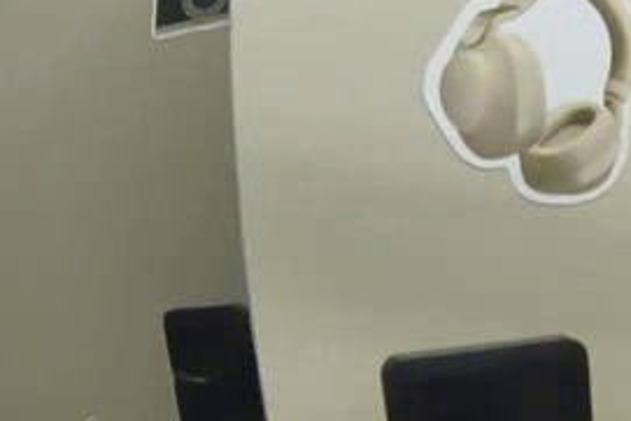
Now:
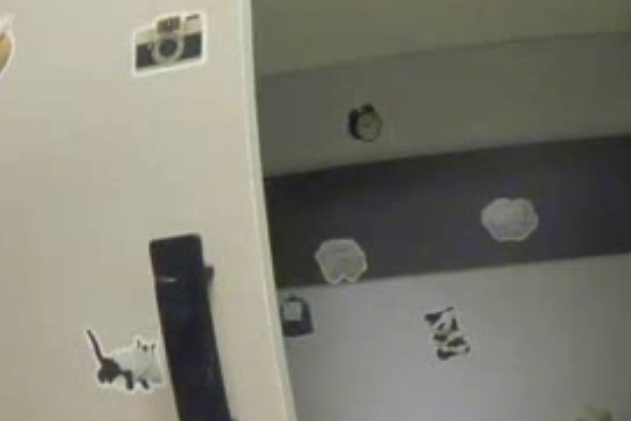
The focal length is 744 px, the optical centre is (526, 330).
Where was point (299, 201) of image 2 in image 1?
hidden
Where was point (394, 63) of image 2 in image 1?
hidden
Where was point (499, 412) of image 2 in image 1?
out of view
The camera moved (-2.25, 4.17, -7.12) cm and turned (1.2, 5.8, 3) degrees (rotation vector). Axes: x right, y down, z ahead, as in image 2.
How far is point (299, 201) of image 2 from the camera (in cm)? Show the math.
Match in image 1: hidden, so can't triangulate
Depth by eye ≈ 64.9 cm
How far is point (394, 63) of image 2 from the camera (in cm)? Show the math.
Match in image 1: hidden, so can't triangulate
Depth by eye ≈ 63.2 cm
